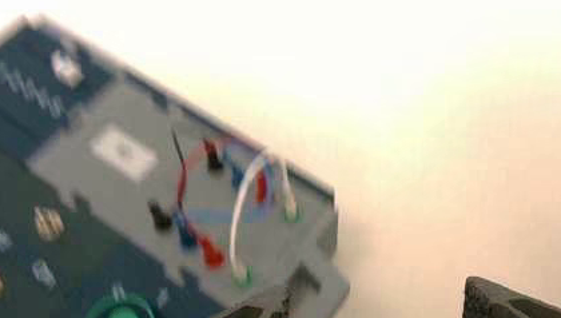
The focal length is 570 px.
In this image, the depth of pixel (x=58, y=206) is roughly 16.6 inches.
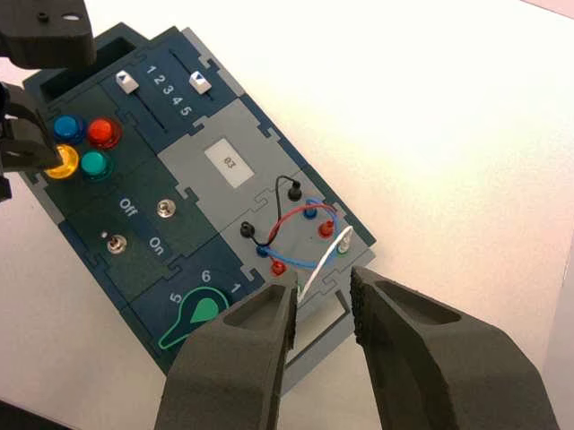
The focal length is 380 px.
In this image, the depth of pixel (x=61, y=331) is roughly 16.6 inches.
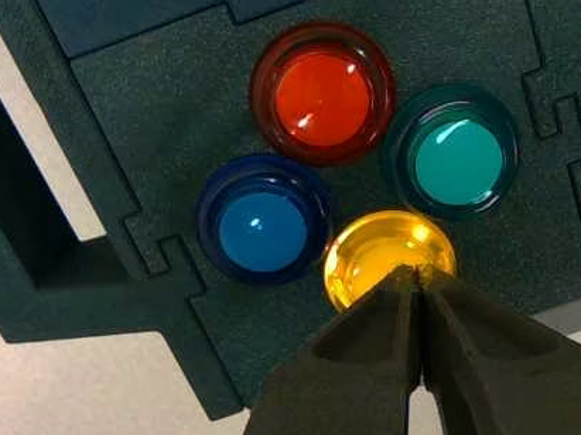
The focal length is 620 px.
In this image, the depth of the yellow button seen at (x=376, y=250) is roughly 5.8 inches.
